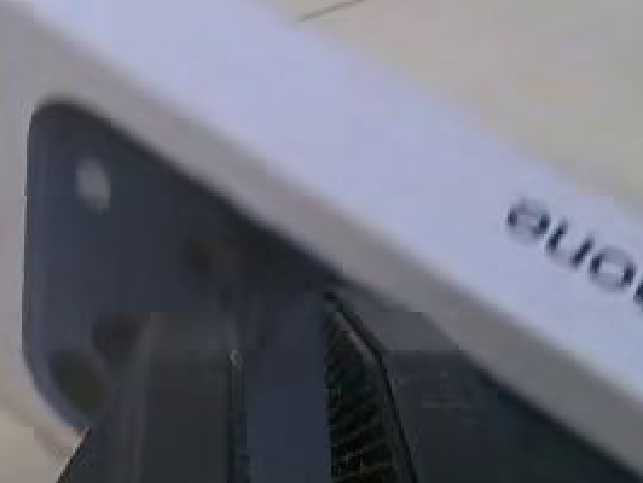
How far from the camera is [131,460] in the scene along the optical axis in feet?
0.220

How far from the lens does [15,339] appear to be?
0.609 feet

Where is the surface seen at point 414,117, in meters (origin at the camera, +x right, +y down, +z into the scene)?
(0.013, -0.018, 0.136)

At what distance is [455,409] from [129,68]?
7.9 cm

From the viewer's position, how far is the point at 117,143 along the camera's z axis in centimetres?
13.9

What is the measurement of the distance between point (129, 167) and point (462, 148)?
0.048m

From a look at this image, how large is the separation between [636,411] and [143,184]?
7.3 cm

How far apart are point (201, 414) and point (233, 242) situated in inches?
2.47

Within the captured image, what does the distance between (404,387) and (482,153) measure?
6.2 centimetres

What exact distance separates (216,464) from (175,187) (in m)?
0.074

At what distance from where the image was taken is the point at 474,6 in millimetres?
467

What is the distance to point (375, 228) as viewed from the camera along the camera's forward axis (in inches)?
4.79

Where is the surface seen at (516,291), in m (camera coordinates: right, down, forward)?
(0.023, 0.006, 0.116)

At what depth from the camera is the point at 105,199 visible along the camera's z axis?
0.479ft

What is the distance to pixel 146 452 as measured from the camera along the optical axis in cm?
6.8

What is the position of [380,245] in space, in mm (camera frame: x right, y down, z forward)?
(7, 0, 121)

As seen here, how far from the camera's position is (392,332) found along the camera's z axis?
8.7 centimetres

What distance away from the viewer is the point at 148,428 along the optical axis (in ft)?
0.230
